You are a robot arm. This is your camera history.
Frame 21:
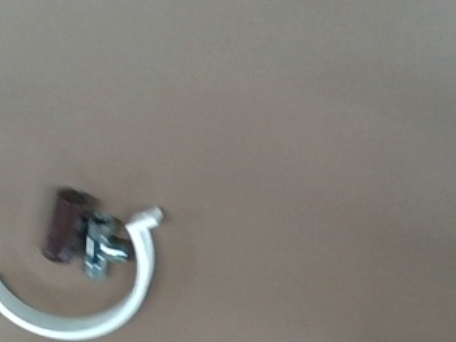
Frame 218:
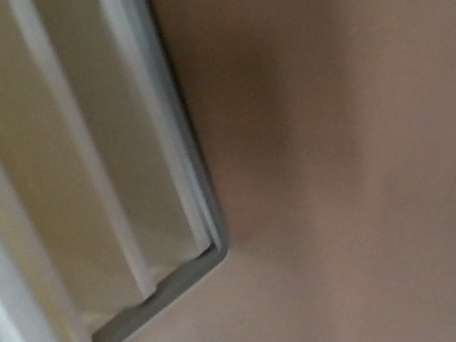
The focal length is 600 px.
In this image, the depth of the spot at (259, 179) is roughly 45 centimetres.
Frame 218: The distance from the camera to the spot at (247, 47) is 39 centimetres.
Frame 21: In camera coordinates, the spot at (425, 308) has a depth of 55 centimetres.
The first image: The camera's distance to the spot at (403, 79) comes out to 48 centimetres.
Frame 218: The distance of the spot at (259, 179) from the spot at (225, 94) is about 7 centimetres.
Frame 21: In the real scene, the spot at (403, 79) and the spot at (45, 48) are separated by 29 centimetres, point to point.
